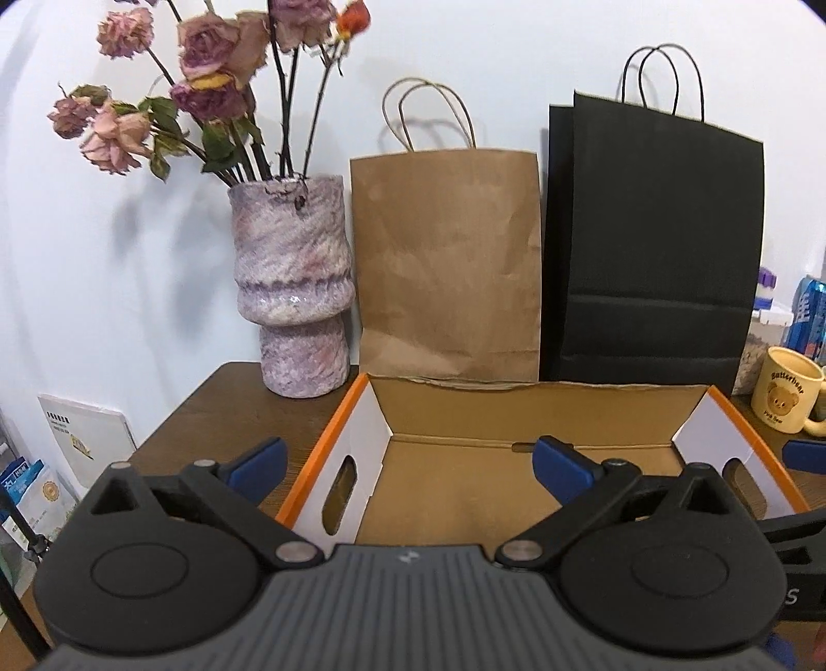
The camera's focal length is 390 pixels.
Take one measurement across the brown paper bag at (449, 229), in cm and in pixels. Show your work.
Actual size ≈ 20.5 cm
Edges: (353, 229), (540, 229)
Apparent size = 540 - 353 = 187 px
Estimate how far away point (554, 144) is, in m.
0.351
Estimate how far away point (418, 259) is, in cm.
40.3
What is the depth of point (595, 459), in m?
0.311
